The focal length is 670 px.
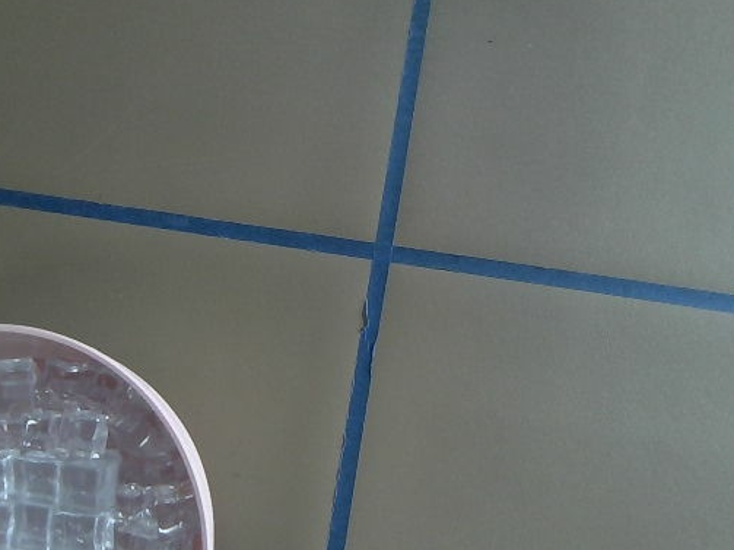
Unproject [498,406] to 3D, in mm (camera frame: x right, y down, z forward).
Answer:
(74, 75, 385)

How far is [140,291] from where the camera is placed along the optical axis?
15.57 inches

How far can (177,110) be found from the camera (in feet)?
1.332

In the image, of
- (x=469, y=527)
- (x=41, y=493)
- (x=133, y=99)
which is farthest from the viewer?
(x=133, y=99)

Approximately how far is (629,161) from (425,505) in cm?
22.9

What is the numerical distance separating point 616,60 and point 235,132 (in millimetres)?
227

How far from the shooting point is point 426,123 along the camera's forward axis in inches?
15.81

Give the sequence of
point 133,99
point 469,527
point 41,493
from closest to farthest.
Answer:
point 41,493
point 469,527
point 133,99

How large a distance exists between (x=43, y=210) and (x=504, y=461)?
310 mm

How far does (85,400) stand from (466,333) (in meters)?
0.210

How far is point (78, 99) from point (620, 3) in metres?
0.329

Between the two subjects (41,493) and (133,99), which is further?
(133,99)

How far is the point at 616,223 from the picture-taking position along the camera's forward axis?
0.393 metres

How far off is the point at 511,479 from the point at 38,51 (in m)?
0.382

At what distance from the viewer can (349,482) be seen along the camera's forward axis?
38.2cm

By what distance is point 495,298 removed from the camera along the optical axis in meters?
0.391

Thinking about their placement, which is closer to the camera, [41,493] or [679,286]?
[41,493]

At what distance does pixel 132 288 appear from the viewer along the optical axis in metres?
0.396

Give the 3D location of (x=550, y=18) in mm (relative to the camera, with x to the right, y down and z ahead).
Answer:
(108, -151, 406)

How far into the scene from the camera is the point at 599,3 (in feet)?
1.332

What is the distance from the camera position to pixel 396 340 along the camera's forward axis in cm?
39.0

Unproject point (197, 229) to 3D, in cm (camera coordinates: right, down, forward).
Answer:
(-10.1, -2.7, 39.8)
